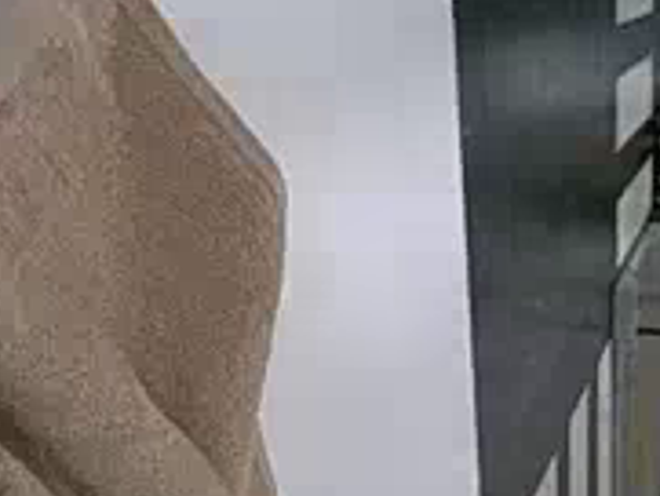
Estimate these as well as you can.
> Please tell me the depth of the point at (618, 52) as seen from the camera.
Approximately 6.302 m.
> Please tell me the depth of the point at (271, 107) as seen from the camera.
Approximately 0.384 m.
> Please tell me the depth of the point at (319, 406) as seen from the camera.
Approximately 0.433 m.
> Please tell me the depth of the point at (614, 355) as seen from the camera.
Approximately 6.516 m.
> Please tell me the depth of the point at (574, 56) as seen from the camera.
Approximately 5.027 m.
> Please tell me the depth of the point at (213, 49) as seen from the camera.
Approximately 0.343 m.
